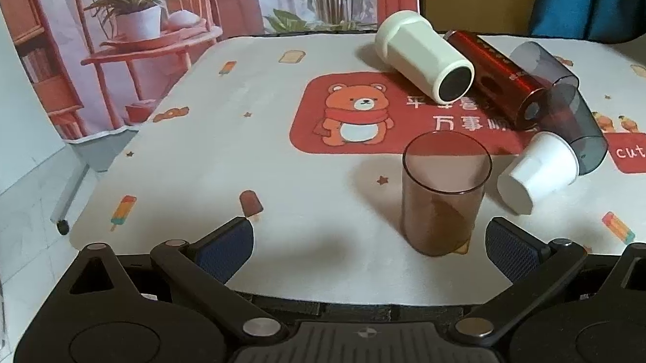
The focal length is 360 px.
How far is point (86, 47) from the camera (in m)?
0.767
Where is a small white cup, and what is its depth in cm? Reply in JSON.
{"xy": [539, 177], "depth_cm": 30.4}
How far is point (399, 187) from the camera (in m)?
0.369
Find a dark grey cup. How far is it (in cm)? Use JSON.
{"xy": [575, 124], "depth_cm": 34.0}
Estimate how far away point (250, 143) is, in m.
0.430
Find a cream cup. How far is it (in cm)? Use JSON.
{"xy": [422, 61], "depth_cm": 44.9}
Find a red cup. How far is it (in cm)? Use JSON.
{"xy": [500, 78], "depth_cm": 43.2}
